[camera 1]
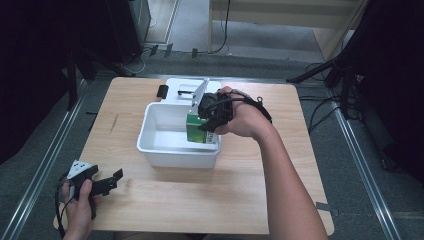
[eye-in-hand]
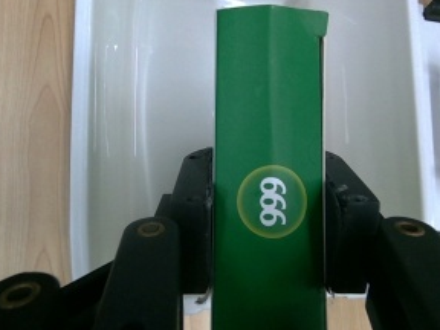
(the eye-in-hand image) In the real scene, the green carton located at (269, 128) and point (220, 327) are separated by 5 cm, point to point.
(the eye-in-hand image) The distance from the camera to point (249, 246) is 8 cm.
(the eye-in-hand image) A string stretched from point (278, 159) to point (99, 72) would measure 23 cm.
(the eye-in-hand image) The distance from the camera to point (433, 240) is 7 cm.
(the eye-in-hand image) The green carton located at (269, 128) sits 8 cm from the camera.
